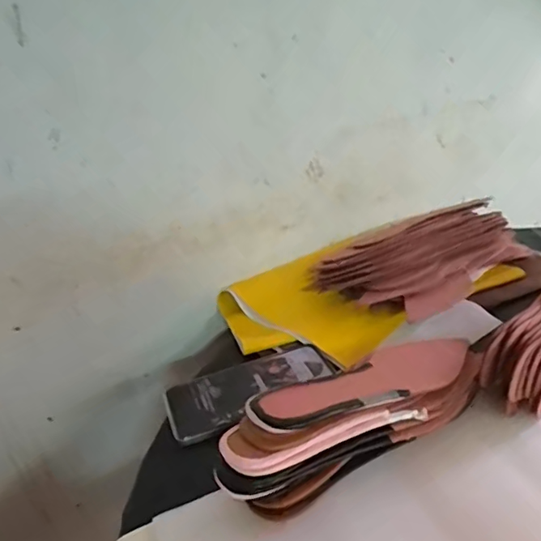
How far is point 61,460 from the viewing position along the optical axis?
2.095 ft

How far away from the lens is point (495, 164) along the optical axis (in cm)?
84.0

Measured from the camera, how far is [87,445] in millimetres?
650

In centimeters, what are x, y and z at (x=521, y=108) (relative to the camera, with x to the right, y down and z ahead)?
(39.8, -25.6, 82.8)

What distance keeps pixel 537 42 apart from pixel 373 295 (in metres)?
0.545

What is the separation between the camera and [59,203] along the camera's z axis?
0.525 m

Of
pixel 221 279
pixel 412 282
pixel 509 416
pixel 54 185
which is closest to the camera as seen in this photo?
pixel 509 416

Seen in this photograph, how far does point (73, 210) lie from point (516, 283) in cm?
52.2

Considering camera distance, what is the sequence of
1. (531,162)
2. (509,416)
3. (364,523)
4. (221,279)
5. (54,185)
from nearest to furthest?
(364,523) → (509,416) → (54,185) → (221,279) → (531,162)

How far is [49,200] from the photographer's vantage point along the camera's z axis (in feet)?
1.699

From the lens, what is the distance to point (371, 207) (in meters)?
0.721

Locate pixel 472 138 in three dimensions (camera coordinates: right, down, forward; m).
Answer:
(0.303, -0.199, 0.784)

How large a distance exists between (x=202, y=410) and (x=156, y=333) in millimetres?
181

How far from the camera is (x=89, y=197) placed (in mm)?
533

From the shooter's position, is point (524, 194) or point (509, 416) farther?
point (524, 194)

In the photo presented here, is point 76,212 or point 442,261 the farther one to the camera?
point 442,261

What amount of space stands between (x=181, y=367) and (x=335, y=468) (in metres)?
0.318

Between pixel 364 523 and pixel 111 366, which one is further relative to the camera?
pixel 111 366

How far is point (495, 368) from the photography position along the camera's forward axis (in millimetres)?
453

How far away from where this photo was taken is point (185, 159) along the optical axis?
22.43 inches

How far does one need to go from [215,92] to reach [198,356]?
323mm

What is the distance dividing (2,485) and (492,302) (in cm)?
61.3

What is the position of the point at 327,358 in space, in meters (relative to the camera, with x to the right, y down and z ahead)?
(0.060, 0.092, 0.546)
